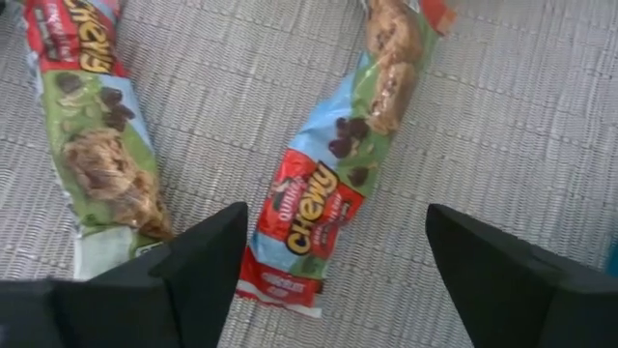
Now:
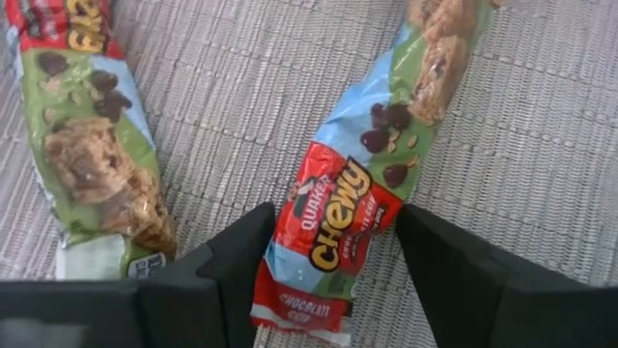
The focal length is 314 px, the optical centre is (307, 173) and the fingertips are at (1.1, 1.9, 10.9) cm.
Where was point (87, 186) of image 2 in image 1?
[99, 185]
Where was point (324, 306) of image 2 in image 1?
[298, 284]
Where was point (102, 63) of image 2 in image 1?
[110, 81]
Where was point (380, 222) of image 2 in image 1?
[346, 215]
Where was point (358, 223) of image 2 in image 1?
[326, 216]
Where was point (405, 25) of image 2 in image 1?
[365, 52]
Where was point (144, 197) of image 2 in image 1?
[146, 195]
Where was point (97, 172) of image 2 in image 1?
[107, 174]
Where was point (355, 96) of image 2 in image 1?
[323, 111]
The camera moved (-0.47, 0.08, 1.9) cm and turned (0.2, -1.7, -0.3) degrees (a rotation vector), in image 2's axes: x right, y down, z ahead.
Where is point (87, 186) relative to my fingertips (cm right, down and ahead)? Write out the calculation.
Match in image 1: (99, 185)
Lens distortion: small
Without the rotation = (99, 185) rotated by (-0.2, 1.7, 0.3) degrees = (112, 185)
Disparity in x = 112 - 87 = 25 px
Pixels from centre = 112 - 307 = -195 px
Depth = (focal length * move right - pixels from centre * move ahead) / disparity = (314 * (-0.47) - (-195) * 1.9) / 25 = (-147.58 - (-370.5)) / 25 = 222.92 / 25 = 8.9 cm
Right of the camera = (x - centre x) * depth / focal length = (87 - 307) * 8.9 / 314 = -6.2 cm
Down from the camera = (y - centre y) * depth / focal length = (186 - 173) * 8.9 / 314 = 0.4 cm
Offset = (right, down, depth) - fingertips = (-6.2, 0.4, 8.9) - (1.1, 1.9, 10.9) = (-7.3, -1.5, -2.0) cm
Between the fingers? no
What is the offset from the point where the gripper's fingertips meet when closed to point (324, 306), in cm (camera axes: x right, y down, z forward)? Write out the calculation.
Match in image 1: (298, 284)
Lens distortion: small
Without the rotation = (298, 284) rotated by (-0.2, 1.7, 0.3) degrees = (307, 285)
Disparity in y = 285 - 306 = -21 px
Pixels from centre = 285 - 173 = 112 px
Depth = (focal length * move down - pixels from centre * move ahead) / disparity = (314 * 0.08 - 112 * 1.9) / (-21) = (25.12 - 212.8) / (-21) = -187.68 / (-21) = 8.9 cm
Right of the camera = (x - centre x) * depth / focal length = (324 - 307) * 8.9 / 314 = 0.5 cm
Down from the camera = (y - centre y) * depth / focal length = (306 - 173) * 8.9 / 314 = 3.8 cm
Offset = (right, down, depth) - fingertips = (0.5, 3.8, 8.9) - (1.1, 1.9, 10.9) = (-0.6, 1.9, -2.0) cm
Between the fingers? maybe
